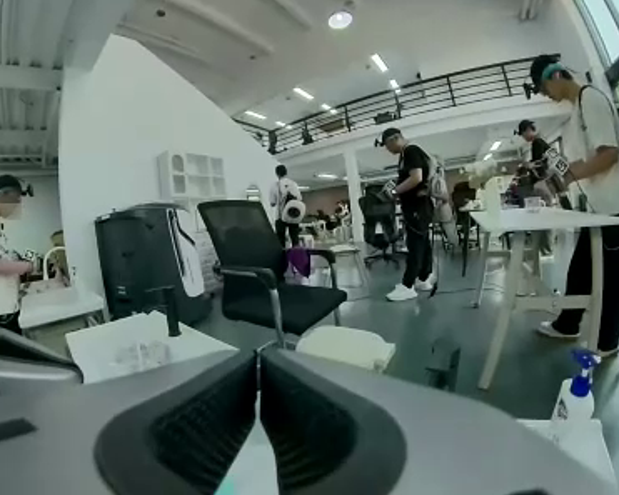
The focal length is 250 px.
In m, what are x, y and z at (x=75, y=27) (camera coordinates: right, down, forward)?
(-1.644, -1.625, 0.952)

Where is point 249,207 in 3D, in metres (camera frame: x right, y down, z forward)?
(-0.345, -0.232, 1.415)

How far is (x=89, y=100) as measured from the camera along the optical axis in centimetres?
141.6

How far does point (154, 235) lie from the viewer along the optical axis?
5.280ft

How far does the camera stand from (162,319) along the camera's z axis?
0.907 meters

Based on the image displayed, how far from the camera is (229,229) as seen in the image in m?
1.233

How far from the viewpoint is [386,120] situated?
5.373 metres

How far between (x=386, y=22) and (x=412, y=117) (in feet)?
7.851

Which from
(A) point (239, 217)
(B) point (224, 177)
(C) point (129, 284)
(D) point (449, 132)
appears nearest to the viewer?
(A) point (239, 217)

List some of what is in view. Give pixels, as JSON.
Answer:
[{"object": "bottle", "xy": [574, 394]}]

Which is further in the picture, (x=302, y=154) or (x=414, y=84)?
(x=302, y=154)

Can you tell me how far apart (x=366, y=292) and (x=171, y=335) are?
2.079m

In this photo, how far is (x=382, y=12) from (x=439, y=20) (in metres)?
1.256

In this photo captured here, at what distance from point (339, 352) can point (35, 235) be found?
4879mm

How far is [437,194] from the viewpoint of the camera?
209.4 centimetres

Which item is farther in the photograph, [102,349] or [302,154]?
[302,154]

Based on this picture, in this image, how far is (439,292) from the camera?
2.258 meters

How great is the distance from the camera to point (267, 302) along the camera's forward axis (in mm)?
1147
